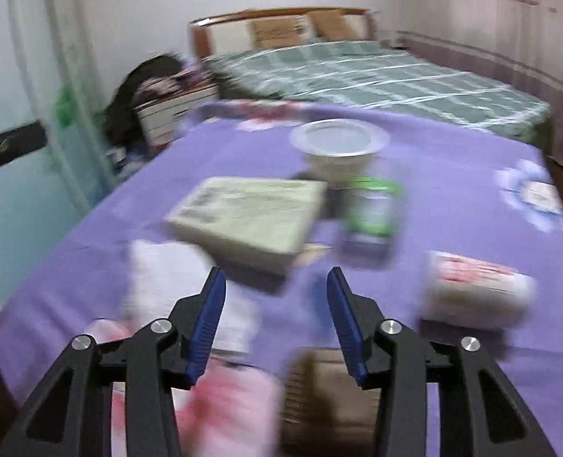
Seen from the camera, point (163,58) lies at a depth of 63 in.
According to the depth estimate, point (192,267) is 8 in from the camera.
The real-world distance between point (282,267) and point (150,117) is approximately 75 in.
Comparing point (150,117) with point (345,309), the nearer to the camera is point (345,309).
